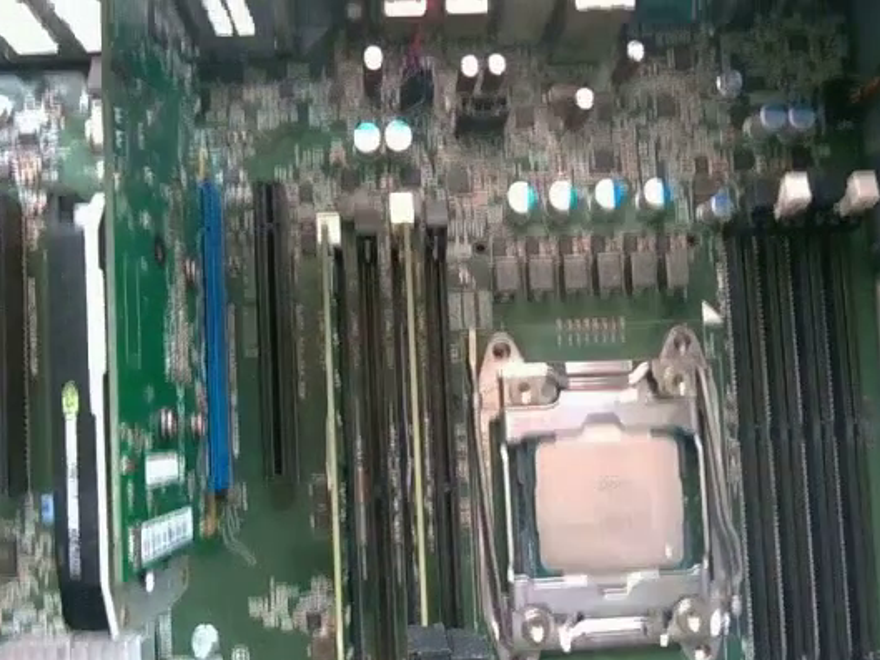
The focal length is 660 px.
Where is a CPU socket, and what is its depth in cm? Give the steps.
Position in the image: (609, 537)
Opposite edges: (601, 361), (611, 645)
Span in pixels = sqrt((611 - 601)^2 + (645 - 361)^2) = 284 px
True span: about 8.5 cm
Depth = focal length * true span / span in pixels = 660 * 8.5 / 284 = 19.8 cm
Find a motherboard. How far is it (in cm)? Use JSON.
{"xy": [376, 349], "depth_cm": 19.9}
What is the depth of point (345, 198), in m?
0.203
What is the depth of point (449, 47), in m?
0.202
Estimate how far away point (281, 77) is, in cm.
20.5
